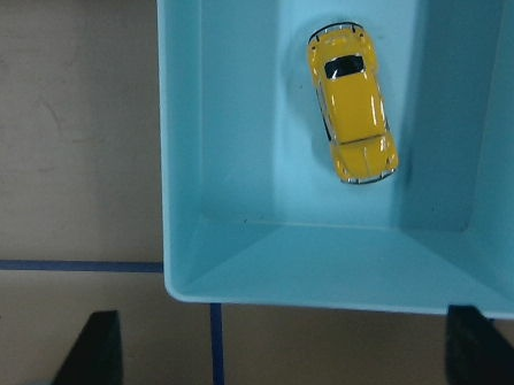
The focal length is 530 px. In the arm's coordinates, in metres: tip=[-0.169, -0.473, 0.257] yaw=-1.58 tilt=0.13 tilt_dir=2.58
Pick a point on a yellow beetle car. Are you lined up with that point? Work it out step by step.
Yellow beetle car: pixel (342, 54)
Spot straight below the gripper: (279, 127)
Offset right in the picture ≈ 0.043 m
Offset up in the picture ≈ 0.058 m
Picture right, in the arm's axes = (cos(yaw), sin(yaw)) = (cos(-1.58), sin(-1.58)) = (-0.009, -1.000)
Picture up, in the arm's axes = (-sin(yaw), cos(yaw)) = (1.000, -0.009)
Move = offset right × picture right + offset up × picture up = 0.043 × (-0.009, -1.000) + 0.058 × (1.000, -0.009) = (0.058, -0.044) m
New position = tip + move = (-0.169, -0.473) + (0.058, -0.044) = (-0.111, -0.517) m
Length of the move = √(0.058² + (-0.044)²) = 0.073 m
Lined up (within 0.02 m)? 0.073 ≥ 0.02, so no
